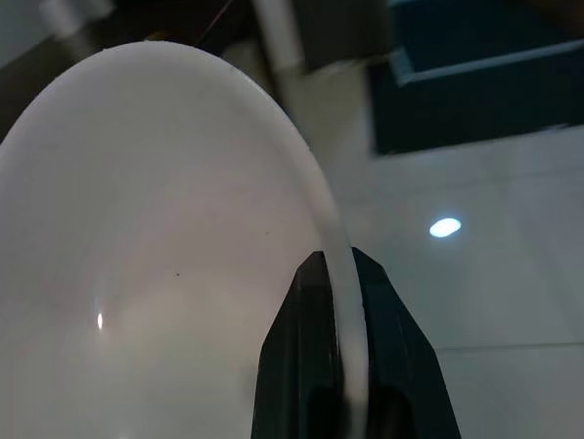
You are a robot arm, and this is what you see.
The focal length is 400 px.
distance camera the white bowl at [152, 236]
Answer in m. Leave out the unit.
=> 0.134
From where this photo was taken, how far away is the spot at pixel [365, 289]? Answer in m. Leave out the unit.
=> 0.080
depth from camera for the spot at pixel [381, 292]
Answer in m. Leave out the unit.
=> 0.079
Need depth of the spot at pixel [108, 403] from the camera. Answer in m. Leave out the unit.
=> 0.131
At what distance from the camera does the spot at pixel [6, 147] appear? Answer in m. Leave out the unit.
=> 0.117
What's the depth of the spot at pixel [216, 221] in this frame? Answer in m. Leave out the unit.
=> 0.120
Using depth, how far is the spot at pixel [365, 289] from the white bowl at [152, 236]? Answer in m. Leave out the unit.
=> 0.083
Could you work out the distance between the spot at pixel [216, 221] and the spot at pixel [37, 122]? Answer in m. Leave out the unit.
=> 0.059
